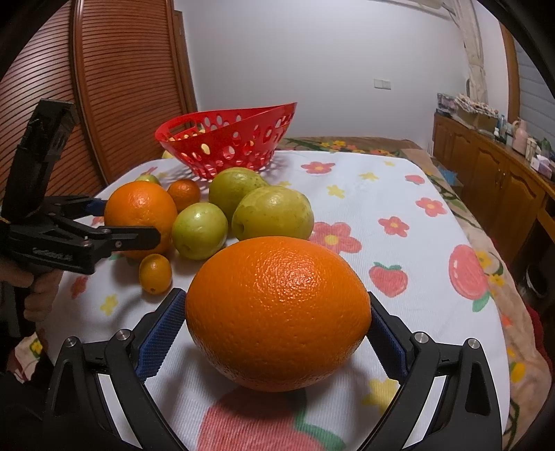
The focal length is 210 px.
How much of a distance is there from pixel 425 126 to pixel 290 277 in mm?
2372

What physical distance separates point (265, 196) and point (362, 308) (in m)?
0.109

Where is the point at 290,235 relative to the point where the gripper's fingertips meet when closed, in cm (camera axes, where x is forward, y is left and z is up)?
(2.6, -1.2, 3.3)

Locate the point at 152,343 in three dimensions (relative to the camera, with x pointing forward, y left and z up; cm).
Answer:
(6.6, 4.7, -4.5)

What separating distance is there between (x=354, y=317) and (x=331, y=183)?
241 millimetres

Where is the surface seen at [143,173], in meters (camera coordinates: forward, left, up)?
(0.435, 0.312, 0.136)

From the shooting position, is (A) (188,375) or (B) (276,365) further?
(A) (188,375)

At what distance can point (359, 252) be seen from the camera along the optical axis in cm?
18.1

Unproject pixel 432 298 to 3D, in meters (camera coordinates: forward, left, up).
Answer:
(0.130, -0.128, -0.055)

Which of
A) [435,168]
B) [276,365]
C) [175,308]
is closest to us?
[276,365]

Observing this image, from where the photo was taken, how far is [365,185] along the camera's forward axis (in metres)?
0.274

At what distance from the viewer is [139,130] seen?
0.837 m

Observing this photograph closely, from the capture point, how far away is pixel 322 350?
66 mm

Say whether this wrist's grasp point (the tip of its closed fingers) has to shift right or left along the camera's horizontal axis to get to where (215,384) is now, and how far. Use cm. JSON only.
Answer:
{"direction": "left", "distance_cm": 3.7}

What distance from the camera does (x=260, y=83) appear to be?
5.744 feet

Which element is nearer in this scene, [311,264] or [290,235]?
[311,264]

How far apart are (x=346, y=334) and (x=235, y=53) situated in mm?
2359

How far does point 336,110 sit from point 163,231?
2094 mm

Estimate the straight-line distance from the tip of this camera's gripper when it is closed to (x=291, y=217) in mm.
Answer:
54

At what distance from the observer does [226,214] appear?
0.666 ft

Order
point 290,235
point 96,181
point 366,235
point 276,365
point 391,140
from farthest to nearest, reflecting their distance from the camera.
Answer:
point 391,140 → point 96,181 → point 366,235 → point 290,235 → point 276,365

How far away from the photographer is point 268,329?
0.216ft

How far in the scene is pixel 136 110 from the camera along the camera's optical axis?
2.565 feet

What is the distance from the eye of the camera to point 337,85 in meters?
1.595

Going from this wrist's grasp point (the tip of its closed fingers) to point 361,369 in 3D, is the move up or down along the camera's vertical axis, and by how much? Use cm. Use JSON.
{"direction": "down", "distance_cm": 4.9}

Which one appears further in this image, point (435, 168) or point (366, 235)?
point (435, 168)

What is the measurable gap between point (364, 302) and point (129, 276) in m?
0.212
